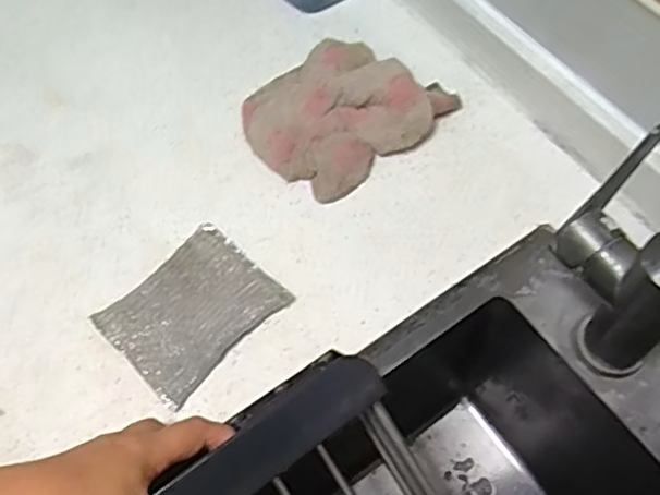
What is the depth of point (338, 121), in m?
0.51
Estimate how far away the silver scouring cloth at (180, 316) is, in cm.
45.8
